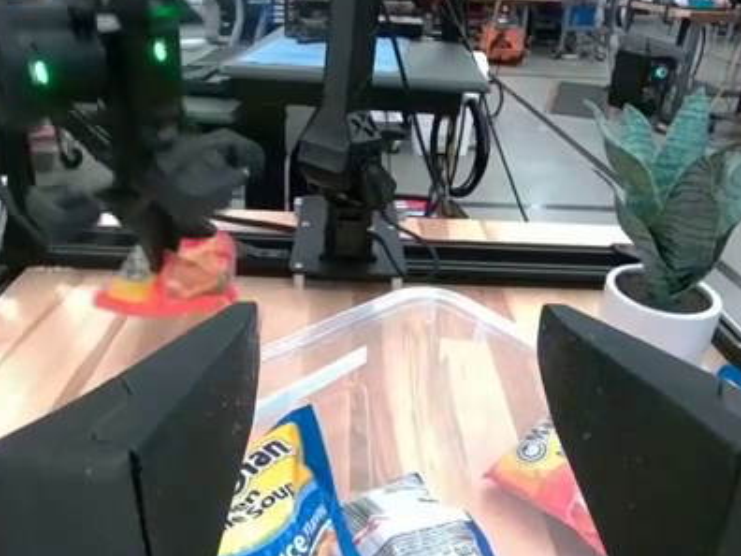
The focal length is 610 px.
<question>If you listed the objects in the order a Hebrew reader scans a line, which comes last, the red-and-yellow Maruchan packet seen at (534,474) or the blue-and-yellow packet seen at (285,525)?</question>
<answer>the blue-and-yellow packet</answer>
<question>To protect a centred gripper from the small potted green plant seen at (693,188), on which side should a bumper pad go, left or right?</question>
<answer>right</answer>
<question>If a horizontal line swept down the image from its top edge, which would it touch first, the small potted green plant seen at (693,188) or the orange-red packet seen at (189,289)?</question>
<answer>the small potted green plant</answer>
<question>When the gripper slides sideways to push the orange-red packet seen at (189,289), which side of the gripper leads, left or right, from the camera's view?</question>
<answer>left</answer>
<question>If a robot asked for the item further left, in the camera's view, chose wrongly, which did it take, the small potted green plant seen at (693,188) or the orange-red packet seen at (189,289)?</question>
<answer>the small potted green plant</answer>
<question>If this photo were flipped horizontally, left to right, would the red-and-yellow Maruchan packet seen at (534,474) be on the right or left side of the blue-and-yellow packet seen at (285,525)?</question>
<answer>left</answer>
